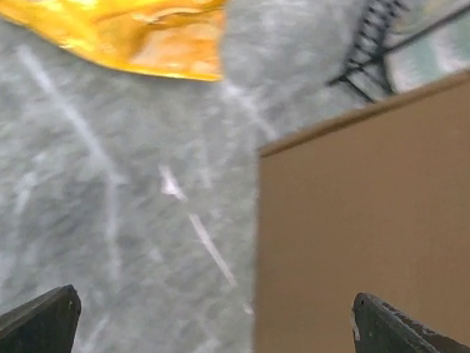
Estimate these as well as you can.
The axial distance from the jaws to the yellow chip bag at x=131, y=4 is 23 cm.
To reach the yellow chip bag at x=131, y=4, the hand has to go left.
